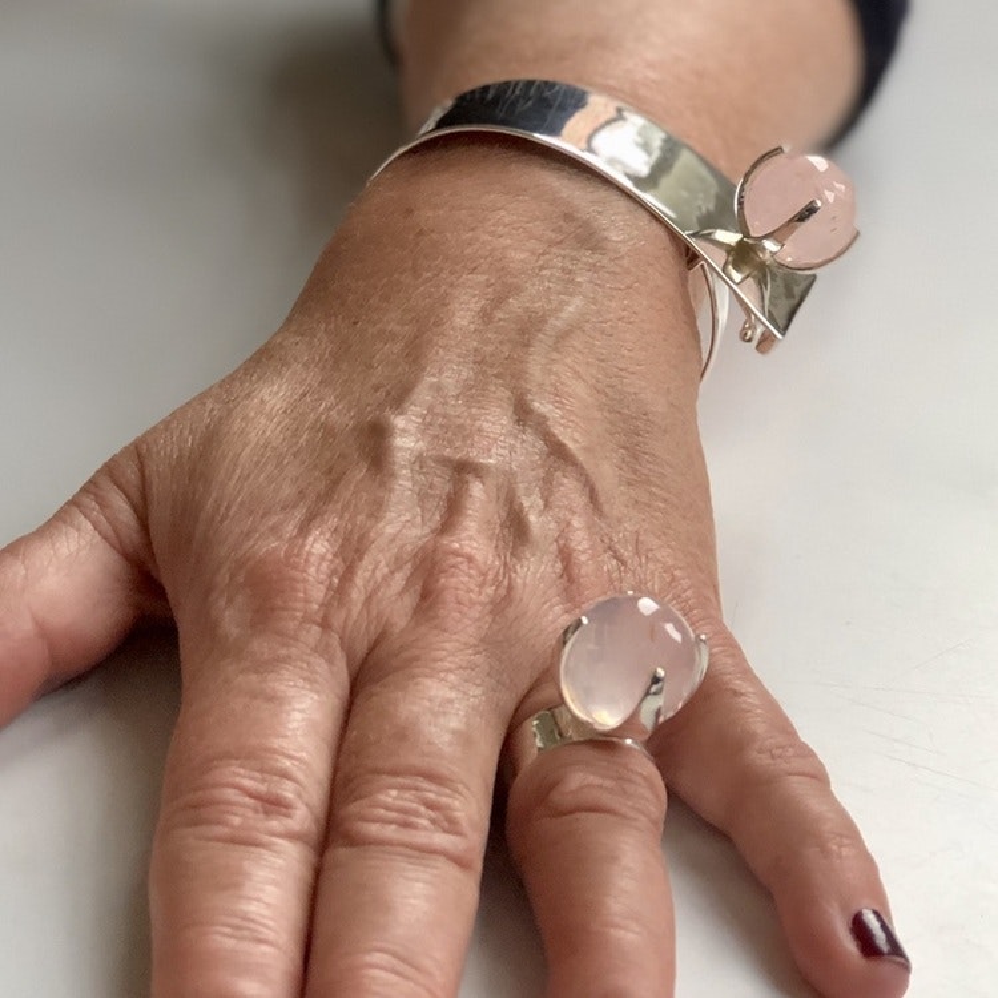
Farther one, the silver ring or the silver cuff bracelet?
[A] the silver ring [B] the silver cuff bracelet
[B] the silver cuff bracelet
